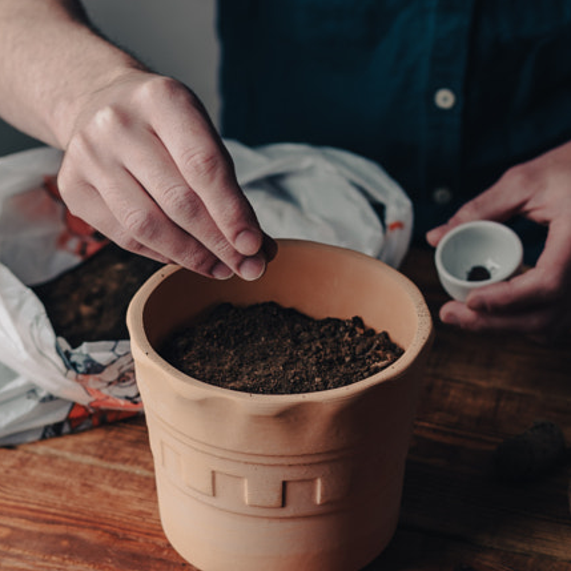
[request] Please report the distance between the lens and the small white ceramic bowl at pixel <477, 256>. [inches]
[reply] 33.7 in
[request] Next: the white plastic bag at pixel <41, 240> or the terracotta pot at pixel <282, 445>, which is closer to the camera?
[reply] the terracotta pot
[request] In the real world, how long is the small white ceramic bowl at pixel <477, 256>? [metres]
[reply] 0.051 m
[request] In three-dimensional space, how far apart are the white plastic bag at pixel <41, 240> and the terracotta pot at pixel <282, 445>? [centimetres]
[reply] 29.3 cm
